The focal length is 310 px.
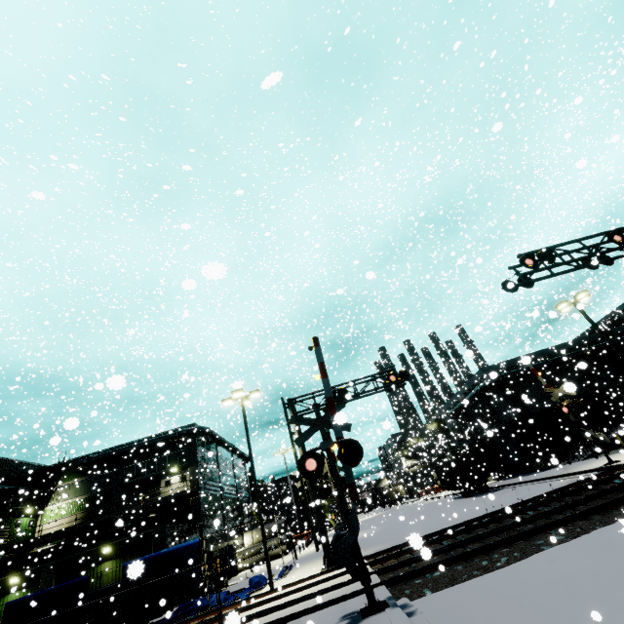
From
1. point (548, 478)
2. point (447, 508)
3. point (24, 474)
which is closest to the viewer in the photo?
point (548, 478)

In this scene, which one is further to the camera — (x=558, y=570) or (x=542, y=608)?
(x=558, y=570)

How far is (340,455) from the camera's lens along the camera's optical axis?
9062mm

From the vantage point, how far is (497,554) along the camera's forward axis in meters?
9.10

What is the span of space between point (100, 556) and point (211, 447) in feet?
56.2

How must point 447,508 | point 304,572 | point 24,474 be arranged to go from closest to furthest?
point 304,572, point 447,508, point 24,474

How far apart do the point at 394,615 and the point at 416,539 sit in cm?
648

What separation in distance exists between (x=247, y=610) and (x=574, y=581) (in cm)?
1167

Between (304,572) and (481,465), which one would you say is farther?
(481,465)

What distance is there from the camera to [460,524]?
49.9 feet

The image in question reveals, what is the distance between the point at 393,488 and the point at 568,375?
186ft

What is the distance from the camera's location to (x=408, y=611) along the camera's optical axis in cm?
725

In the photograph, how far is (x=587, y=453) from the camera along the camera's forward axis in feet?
91.0

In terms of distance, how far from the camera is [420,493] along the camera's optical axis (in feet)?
241

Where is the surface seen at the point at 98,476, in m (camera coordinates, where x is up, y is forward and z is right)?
(-17.80, 33.81, -23.09)

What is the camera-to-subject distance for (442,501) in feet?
128

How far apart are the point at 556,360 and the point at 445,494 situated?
25261mm

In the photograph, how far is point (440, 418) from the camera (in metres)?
51.0

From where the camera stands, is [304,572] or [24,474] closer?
[304,572]

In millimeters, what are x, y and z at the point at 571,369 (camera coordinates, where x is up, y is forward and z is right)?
(-6398, 35000, 29148)

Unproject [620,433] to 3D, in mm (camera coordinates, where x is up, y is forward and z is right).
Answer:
(-2743, 7051, 6974)

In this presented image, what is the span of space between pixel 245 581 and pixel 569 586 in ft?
84.4

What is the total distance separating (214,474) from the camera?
38.6 metres
